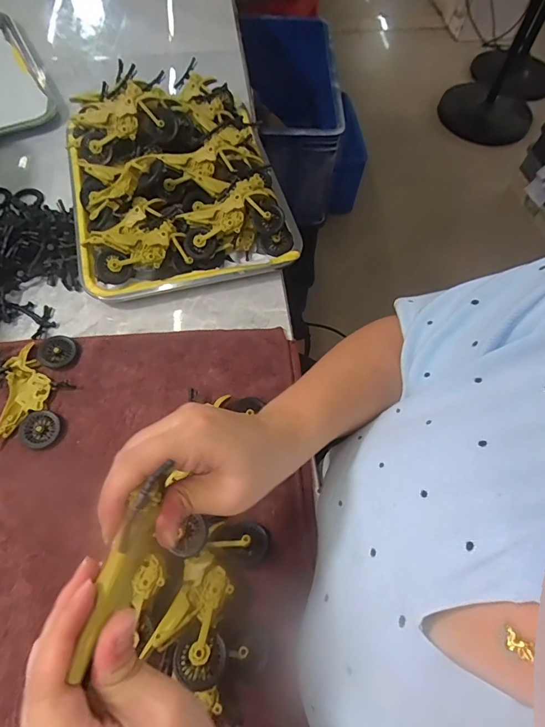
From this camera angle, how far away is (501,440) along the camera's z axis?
0.23 meters

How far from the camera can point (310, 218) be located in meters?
1.00

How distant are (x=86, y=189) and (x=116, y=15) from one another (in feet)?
1.68

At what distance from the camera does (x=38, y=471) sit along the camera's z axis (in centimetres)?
38.6

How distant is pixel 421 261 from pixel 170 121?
1538 millimetres

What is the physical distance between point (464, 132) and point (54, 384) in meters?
2.30

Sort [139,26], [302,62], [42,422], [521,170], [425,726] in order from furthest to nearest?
[521,170]
[302,62]
[139,26]
[42,422]
[425,726]

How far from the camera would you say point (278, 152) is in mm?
832

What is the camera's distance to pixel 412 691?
0.717 feet

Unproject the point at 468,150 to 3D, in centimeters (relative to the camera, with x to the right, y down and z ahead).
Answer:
(84.3, -91.7, 181.4)

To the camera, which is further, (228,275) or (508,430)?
(228,275)

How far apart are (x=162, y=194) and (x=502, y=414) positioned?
462 millimetres

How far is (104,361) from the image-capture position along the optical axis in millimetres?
444

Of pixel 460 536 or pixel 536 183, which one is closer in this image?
pixel 460 536

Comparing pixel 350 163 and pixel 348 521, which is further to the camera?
pixel 350 163

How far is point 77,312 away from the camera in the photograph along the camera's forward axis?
0.48 meters

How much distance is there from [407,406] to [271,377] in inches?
6.62

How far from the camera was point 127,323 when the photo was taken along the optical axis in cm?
47.7

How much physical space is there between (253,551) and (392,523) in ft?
0.47

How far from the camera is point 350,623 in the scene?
0.26 m

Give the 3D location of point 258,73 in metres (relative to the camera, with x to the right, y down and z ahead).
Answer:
(-0.037, -0.783, 1.139)

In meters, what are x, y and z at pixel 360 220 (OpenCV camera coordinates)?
(0.361, -0.588, 1.731)

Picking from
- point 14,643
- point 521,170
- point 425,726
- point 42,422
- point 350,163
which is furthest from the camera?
point 521,170
